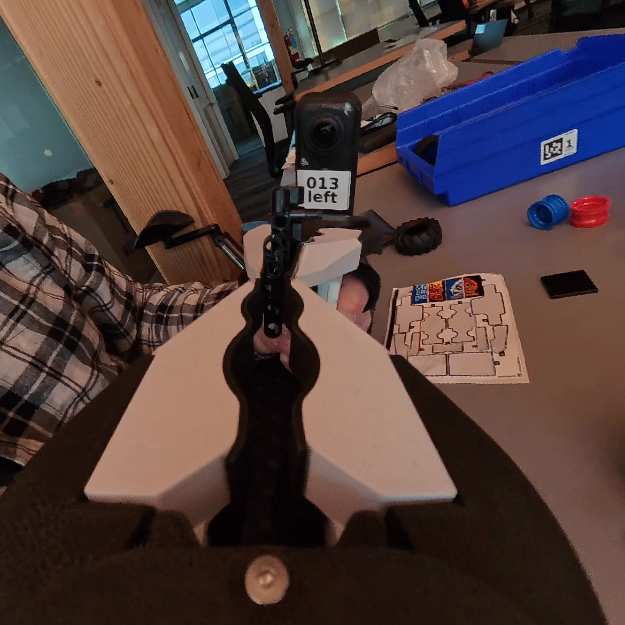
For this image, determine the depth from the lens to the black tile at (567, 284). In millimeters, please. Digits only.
357
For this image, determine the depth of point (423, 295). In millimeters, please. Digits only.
408
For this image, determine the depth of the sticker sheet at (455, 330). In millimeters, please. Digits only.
355
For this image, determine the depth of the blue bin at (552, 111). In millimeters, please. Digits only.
485
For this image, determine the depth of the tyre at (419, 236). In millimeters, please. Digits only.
469
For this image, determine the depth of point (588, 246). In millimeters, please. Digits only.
393
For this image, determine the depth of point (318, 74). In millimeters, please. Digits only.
2340
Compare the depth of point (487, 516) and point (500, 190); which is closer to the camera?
point (487, 516)
